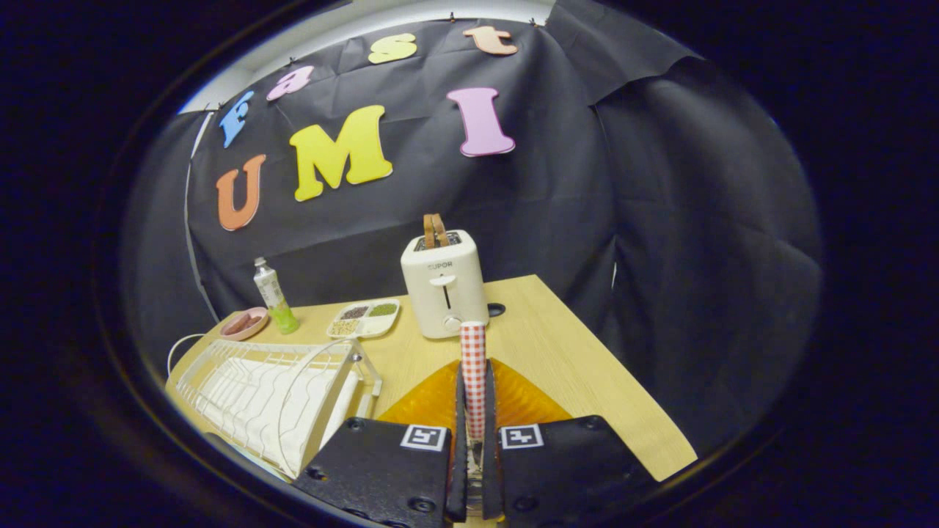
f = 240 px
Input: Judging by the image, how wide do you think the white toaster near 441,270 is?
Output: I'd estimate 4.6 in.
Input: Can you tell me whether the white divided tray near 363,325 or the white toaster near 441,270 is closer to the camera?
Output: The white toaster, it seems.
